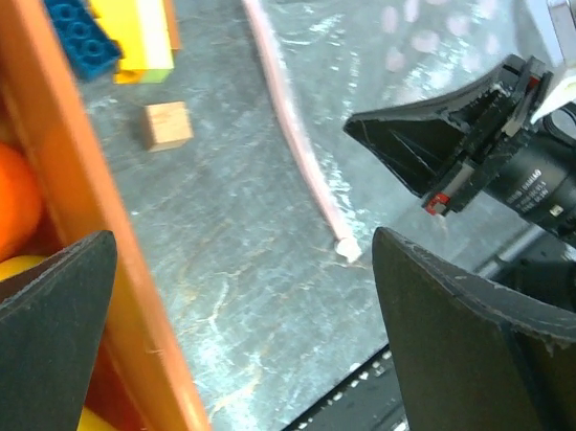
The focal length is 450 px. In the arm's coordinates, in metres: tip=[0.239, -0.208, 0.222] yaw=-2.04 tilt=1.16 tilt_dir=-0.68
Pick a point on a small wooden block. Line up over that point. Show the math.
Small wooden block: at (164, 119)
Going straight down, the gripper lands at: (124, 265)
Offset right in the image ≈ 0.020 m
Offset up in the image ≈ 0.107 m
Image right, in the arm's axes = (cos(yaw), sin(yaw)) = (cos(-2.04), sin(-2.04)) = (-0.452, -0.892)
Image up, in the arm's axes = (-sin(yaw), cos(yaw)) = (0.892, -0.452)
Move = offset right · image right + offset up · image up = 0.020 · (-0.452, -0.892) + 0.107 · (0.892, -0.452) = (0.086, -0.066) m
New position = tip + move = (0.239, -0.208) + (0.086, -0.066) = (0.325, -0.274) m
Length of the move = √(0.086² + (-0.066)²) = 0.108 m
Lined up already (within 0.02 m)? 0.108 ≥ 0.02, so no
